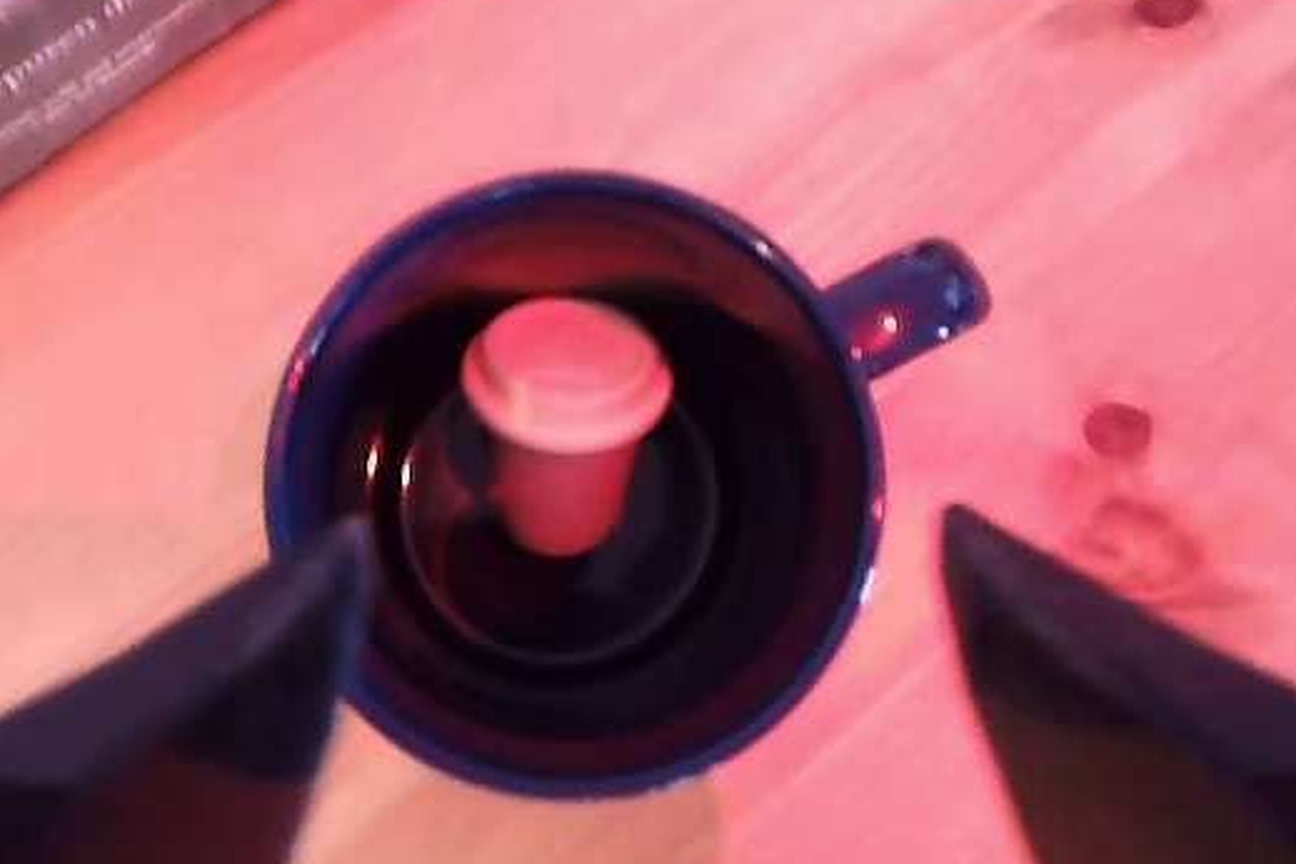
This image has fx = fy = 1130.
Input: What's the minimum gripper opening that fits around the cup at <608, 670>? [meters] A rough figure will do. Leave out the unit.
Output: 0.08
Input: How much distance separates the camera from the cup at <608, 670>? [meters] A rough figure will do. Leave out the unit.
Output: 0.22
